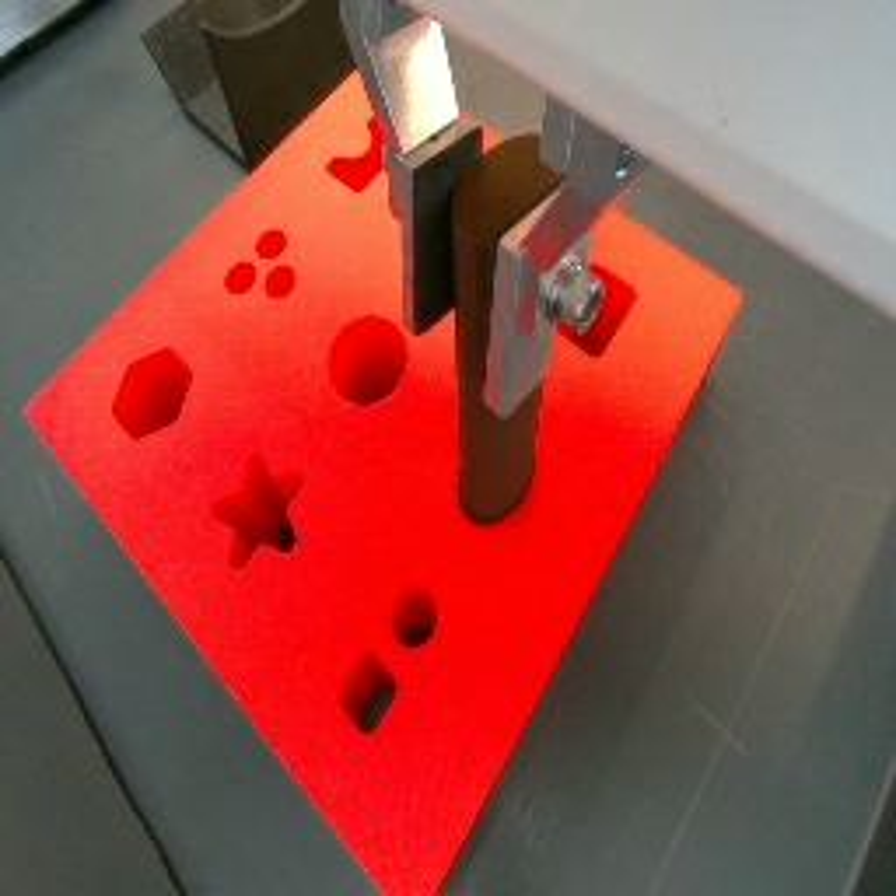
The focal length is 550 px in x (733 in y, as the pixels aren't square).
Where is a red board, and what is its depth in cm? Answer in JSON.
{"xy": [544, 687], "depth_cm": 18.4}
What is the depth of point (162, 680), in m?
0.242
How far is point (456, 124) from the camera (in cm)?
12.8
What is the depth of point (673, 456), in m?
0.266
